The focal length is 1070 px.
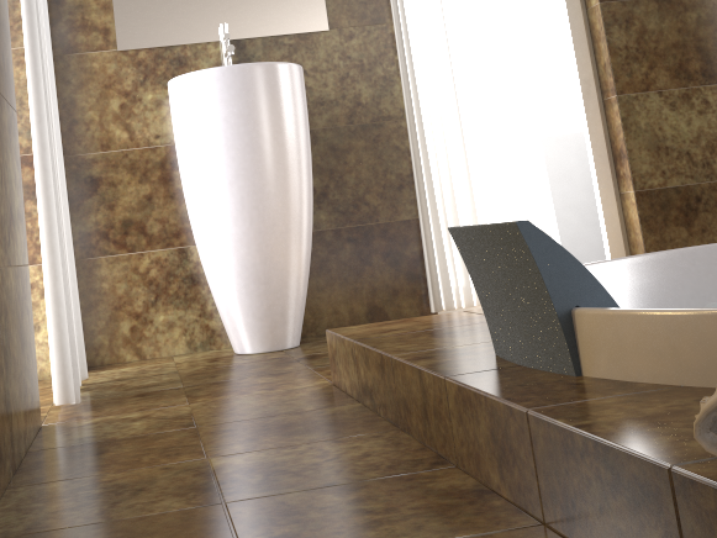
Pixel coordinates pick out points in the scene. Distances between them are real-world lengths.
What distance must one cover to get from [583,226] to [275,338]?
3712mm

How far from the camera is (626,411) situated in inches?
47.9

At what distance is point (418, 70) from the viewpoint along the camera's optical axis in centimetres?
385

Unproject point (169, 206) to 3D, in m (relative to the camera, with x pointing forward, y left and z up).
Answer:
(3.70, 0.65, 0.21)

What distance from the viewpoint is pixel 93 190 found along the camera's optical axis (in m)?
3.65

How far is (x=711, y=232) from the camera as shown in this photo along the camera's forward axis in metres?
4.10

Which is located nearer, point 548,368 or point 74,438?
point 548,368

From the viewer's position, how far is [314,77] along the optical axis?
3.80 meters

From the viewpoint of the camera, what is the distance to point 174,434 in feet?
7.05

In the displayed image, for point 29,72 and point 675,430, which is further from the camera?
point 29,72

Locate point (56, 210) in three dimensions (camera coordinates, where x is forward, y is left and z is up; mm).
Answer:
(2606, 743, 138)

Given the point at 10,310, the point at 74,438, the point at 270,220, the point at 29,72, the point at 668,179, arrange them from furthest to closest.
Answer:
the point at 668,179
the point at 270,220
the point at 29,72
the point at 74,438
the point at 10,310

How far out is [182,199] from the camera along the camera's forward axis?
3712 millimetres

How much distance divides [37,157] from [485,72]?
1.88m

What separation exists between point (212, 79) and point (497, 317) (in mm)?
1864

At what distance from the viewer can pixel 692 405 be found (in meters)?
1.21

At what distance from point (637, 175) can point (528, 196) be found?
1.40 feet

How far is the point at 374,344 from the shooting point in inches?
84.5

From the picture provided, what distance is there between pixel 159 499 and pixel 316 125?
234cm

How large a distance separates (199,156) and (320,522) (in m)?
2.11

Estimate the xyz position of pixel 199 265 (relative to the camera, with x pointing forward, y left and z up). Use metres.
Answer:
(3.73, 0.55, 0.01)

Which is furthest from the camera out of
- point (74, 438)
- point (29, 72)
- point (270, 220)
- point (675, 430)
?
point (270, 220)

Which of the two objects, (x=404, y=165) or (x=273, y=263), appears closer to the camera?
(x=273, y=263)
